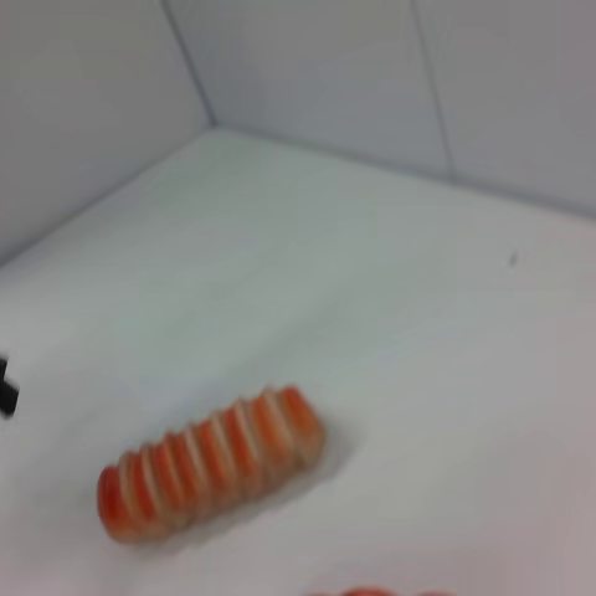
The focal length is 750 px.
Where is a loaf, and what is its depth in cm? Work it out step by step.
Location: (222, 462)
Endpoints: (101, 518), (315, 416)
Span in the image = √((315 − 101)² + (518 − 416)²) = 237 px
Real span ≈ 16.0 cm
Depth = focal length × real span ÷ span in the image = 750 × 16.0 ÷ 237 = 50.6 cm
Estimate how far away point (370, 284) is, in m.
0.646
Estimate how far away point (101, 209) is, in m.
1.024
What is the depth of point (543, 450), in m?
0.453
